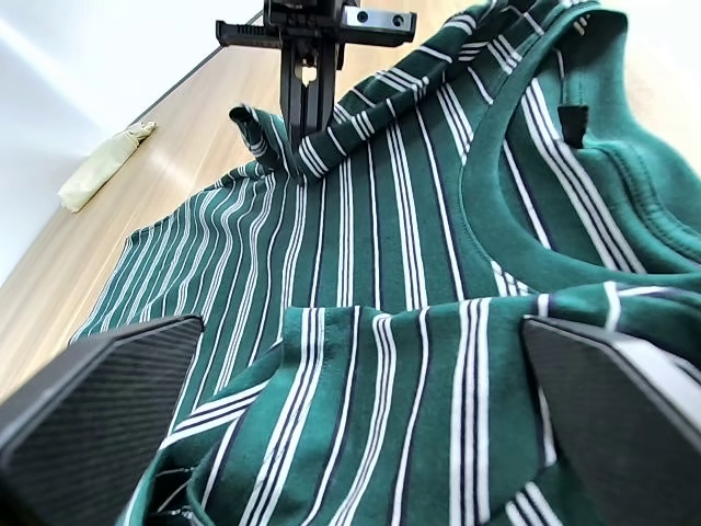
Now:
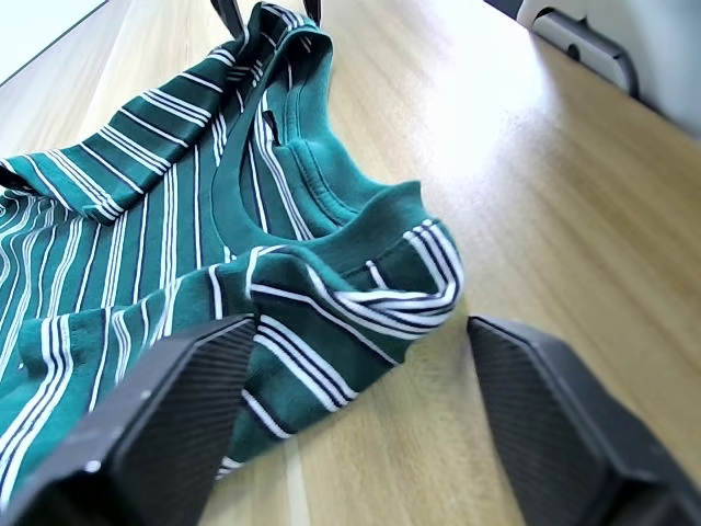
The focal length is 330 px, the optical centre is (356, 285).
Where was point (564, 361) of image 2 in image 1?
on the gripper
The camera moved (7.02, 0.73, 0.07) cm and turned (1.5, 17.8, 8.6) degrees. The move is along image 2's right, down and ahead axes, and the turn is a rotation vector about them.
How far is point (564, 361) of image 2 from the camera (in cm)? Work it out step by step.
Same point in image 1: it moves with the camera, so can't triangulate
Depth ≈ 6.5 cm
